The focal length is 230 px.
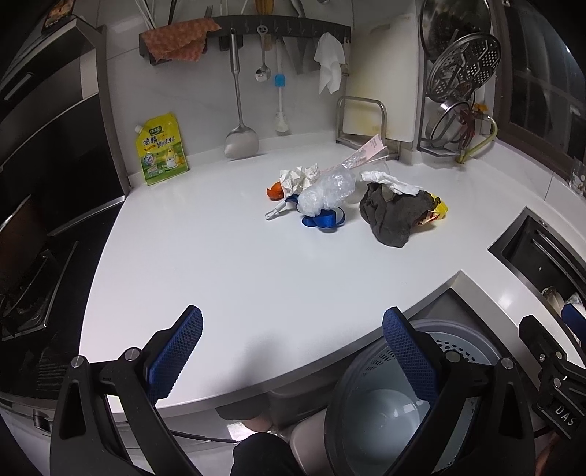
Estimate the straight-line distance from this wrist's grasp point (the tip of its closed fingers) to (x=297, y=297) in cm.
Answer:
9.5

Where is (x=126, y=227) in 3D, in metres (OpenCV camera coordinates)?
(-0.322, -0.034, 0.347)

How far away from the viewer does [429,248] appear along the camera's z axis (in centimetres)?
27.3

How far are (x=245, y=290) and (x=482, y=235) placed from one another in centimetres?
39.4

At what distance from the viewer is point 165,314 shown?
0.205 m

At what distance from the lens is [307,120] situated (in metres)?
0.631

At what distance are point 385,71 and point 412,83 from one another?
0.098m

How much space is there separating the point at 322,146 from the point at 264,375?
2.171ft

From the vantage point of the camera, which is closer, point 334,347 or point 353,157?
point 334,347

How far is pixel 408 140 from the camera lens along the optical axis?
45.2cm

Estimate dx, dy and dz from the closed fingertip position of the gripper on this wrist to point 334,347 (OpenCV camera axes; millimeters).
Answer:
(36, 54, 48)

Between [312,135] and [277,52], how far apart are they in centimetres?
30.1

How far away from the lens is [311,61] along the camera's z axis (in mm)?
491

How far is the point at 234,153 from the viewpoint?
555mm

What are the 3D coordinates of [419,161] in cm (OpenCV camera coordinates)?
(36.9, -24.6, 54.8)

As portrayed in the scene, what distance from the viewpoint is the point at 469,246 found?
0.890ft

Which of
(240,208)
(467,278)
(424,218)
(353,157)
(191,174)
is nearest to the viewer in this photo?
(467,278)

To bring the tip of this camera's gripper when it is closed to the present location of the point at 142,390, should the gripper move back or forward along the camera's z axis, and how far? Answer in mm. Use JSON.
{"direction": "back", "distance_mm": 83}

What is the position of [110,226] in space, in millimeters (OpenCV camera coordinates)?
(-385, -41, 358)

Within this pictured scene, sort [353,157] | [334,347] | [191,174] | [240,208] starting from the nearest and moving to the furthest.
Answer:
1. [334,347]
2. [353,157]
3. [240,208]
4. [191,174]

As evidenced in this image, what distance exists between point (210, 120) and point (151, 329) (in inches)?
21.51

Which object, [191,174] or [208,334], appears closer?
[208,334]

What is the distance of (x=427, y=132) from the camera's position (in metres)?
0.482

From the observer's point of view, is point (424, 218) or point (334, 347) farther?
point (424, 218)

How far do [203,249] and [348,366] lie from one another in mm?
238

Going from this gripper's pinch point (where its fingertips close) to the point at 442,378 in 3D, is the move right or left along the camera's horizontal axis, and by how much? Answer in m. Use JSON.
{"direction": "right", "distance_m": 0.053}

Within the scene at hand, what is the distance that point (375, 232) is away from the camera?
0.968ft
